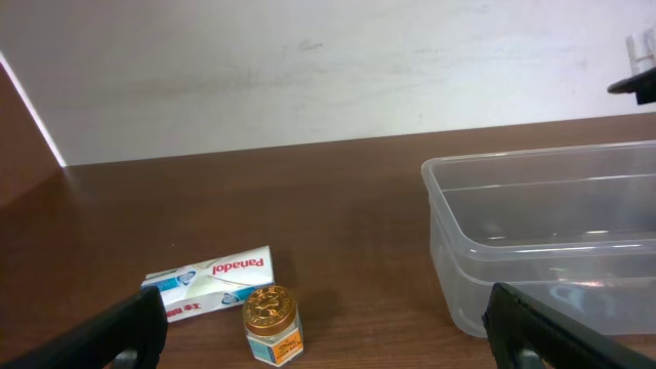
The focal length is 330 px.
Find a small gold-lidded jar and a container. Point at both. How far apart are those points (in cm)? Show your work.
Small gold-lidded jar: pixel (270, 313), depth ≈ 23.8 cm
Container: pixel (543, 213), depth ≈ 32.4 cm
Offset in the image plane ≈ 26.1 cm
Depth offset = 32.4 − 23.8 = 8.6 cm
Straight-line distance = √(offset in the image plane² + depth offset²) = √(26.1² + 8.6²) = 27.5 cm
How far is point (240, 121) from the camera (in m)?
0.614
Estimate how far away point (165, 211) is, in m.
0.474
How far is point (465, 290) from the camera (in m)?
0.230
